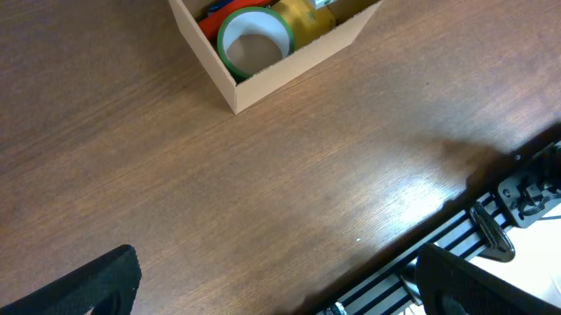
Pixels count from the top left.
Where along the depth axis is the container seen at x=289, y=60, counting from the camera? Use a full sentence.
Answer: The range from the camera to the container seen at x=289, y=60 is 0.292 metres.
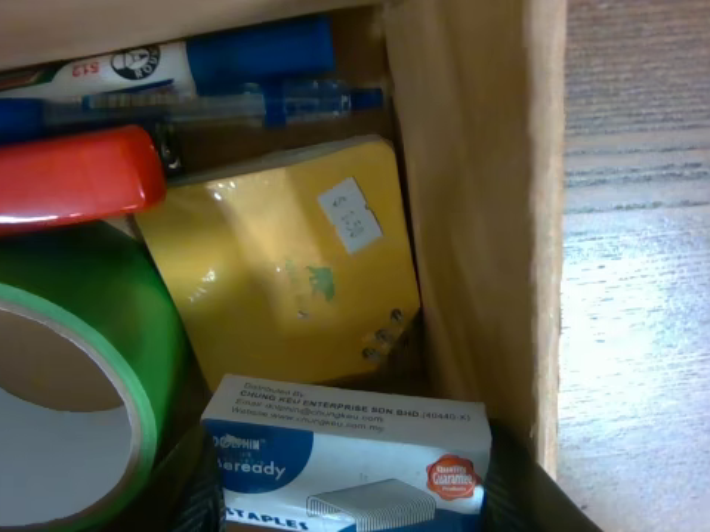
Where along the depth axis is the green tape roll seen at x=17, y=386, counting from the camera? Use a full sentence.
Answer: The range from the camera to the green tape roll seen at x=17, y=386 is 0.176 metres.
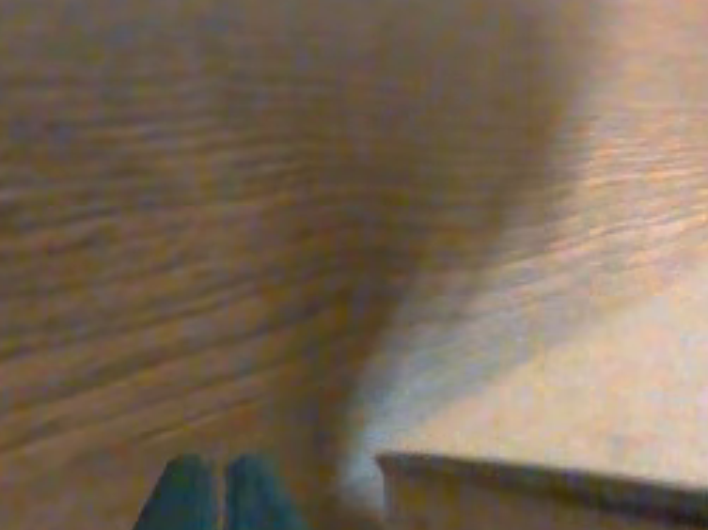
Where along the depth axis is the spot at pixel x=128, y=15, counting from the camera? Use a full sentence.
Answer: The range from the camera to the spot at pixel x=128, y=15 is 0.161 metres.
